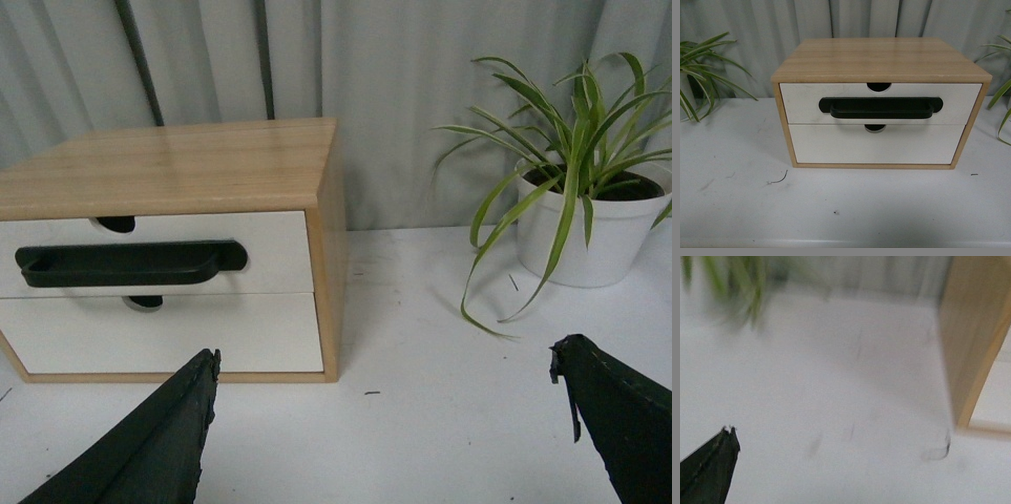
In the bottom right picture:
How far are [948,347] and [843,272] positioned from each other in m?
0.269

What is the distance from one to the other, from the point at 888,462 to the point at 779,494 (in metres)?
0.122

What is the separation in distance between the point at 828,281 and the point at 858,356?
22.4 centimetres

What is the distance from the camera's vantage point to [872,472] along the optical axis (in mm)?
380

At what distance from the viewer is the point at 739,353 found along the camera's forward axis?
1.688ft

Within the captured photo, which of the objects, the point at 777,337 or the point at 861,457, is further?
the point at 777,337

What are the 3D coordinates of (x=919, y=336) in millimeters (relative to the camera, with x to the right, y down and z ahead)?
(123, -74, 583)

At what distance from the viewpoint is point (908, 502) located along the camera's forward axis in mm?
356

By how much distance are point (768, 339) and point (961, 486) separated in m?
0.345

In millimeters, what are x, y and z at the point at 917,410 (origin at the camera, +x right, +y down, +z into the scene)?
(93, 39, 454)

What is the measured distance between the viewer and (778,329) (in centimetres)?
56.7

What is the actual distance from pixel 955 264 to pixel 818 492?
1.281 feet

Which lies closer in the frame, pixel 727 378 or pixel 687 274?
pixel 687 274

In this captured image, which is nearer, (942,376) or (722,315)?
(942,376)

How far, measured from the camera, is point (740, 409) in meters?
0.434

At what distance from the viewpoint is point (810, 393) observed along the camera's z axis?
0.464m

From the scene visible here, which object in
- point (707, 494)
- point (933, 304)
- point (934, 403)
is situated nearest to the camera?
point (707, 494)

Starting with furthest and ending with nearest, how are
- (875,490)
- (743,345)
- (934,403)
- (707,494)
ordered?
1. (743,345)
2. (934,403)
3. (875,490)
4. (707,494)

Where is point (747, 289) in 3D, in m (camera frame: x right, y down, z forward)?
(-0.137, -0.126, 0.475)

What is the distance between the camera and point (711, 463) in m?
0.084

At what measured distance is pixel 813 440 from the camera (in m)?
0.405

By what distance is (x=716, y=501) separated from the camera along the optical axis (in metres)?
0.089

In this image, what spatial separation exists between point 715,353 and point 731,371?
0.049 meters
